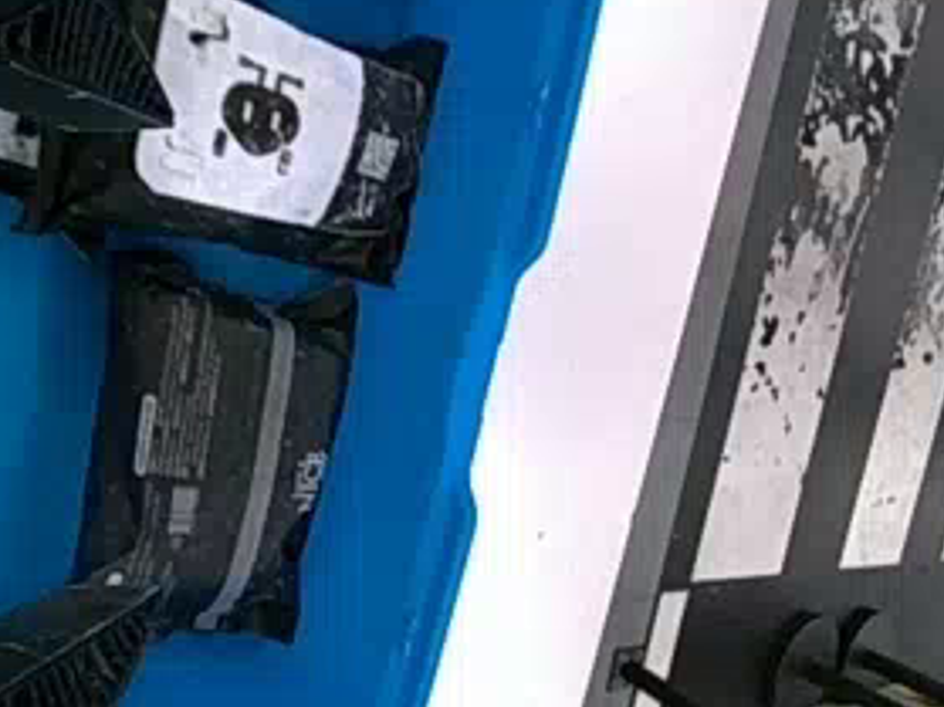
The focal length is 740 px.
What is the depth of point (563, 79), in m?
0.234
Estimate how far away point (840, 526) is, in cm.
214.5
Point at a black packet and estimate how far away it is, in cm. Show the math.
Location: (228, 370)
Opposite edges: (95, 436), (326, 464)
Apparent size = √((326 − 95)² + (464 − 436)²) = 233 px
Physical size ≈ 7.6 cm
Depth = focal length × physical size ÷ apparent size = 740 × 7.6 ÷ 233 = 24.1 cm
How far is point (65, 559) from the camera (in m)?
0.249
